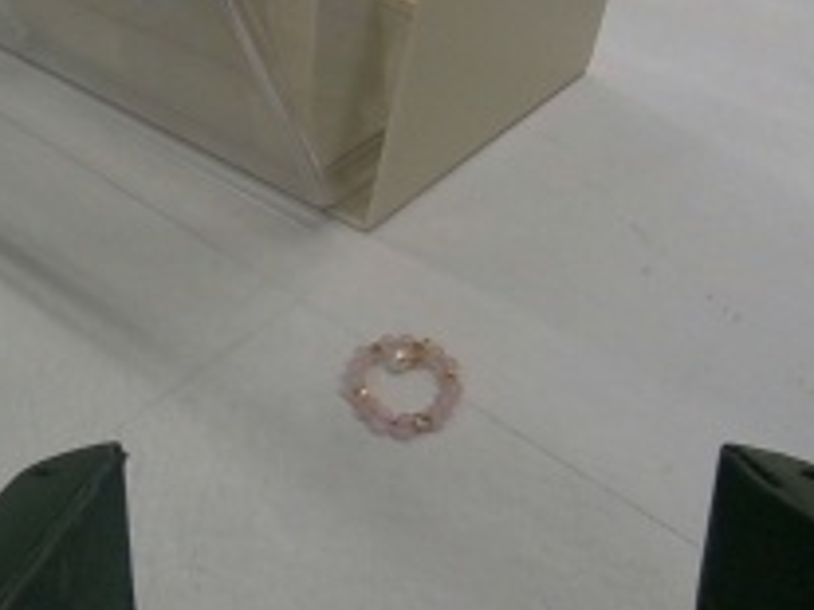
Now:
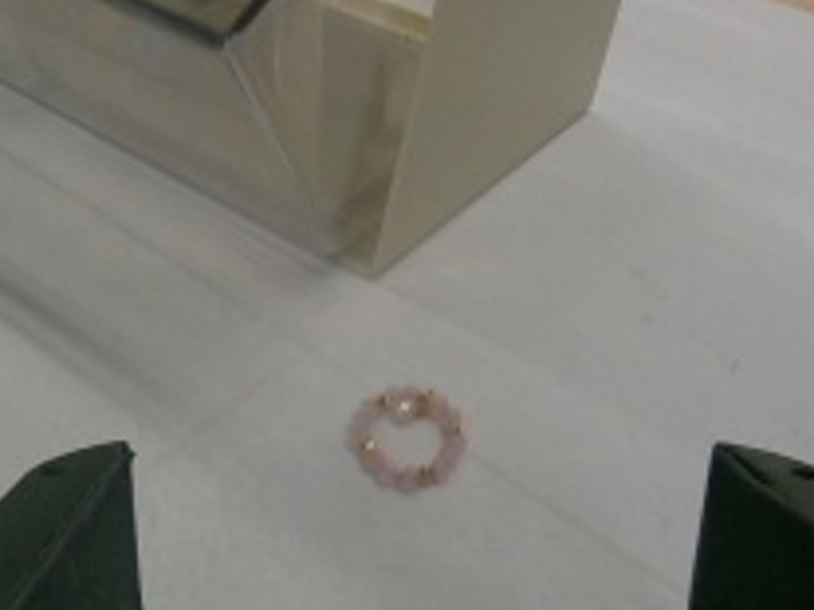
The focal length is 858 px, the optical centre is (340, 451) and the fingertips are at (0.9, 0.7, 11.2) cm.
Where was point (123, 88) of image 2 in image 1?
[113, 42]
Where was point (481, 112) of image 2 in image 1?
[477, 67]
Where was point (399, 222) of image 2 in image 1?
[392, 177]
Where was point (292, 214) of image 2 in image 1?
[285, 167]
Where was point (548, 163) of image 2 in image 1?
[545, 123]
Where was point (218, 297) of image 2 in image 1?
[208, 248]
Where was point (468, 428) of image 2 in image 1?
[464, 376]
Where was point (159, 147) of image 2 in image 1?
[149, 105]
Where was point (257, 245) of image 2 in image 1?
[248, 200]
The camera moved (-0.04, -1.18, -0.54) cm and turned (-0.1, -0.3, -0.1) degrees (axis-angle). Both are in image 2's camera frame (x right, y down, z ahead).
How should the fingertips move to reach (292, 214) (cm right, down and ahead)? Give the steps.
Same point in image 1: (285, 167)
Lens distortion: small
With the camera's turn undone = (285, 167) rotated by (0.1, 0.3, 0.1) degrees = (290, 165)
Shift in y = 165 - 214 = -49 px
Pixels from centre = 165 - 451 = -286 px
Depth = (focal length * move down - pixels from centre * move ahead) / shift = (858 * (-1.18) - (-286) * (-0.54)) / (-49) = (-1012.44 - 154.44) / (-49) = -1166.88 / (-49) = 23.8 cm
Right of the camera = (x - centre x) * depth / focal length = (292 - 340) * 23.8 / 858 = -1.3 cm
Down from the camera = (y - centre y) * depth / focal length = (214 - 451) * 23.8 / 858 = -6.6 cm
Offset = (right, down, depth) - fingertips = (-1.3, -6.6, 23.8) - (0.9, 0.7, 11.2) = (-2.2, -7.3, 12.6) cm
Between the fingers? no
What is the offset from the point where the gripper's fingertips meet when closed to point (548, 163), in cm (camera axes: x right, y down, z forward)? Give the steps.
Same point in image 1: (545, 123)
Lens distortion: small
With the camera's turn undone = (545, 123) rotated by (0.1, 0.3, 0.1) degrees = (550, 121)
Shift in y = 121 - 163 = -42 px
Pixels from centre = 121 - 451 = -330 px
Depth = (focal length * move down - pixels from centre * move ahead) / shift = (858 * (-1.18) - (-330) * (-0.54)) / (-42) = (-1012.44 - 178.2) / (-42) = -1190.64 / (-42) = 28.3 cm
Right of the camera = (x - centre x) * depth / focal length = (548 - 340) * 28.3 / 858 = 6.9 cm
Down from the camera = (y - centre y) * depth / focal length = (163 - 451) * 28.3 / 858 = -9.5 cm
Offset = (right, down, depth) - fingertips = (6.9, -9.5, 28.3) - (0.9, 0.7, 11.2) = (6.0, -10.2, 17.1) cm
Between the fingers? no
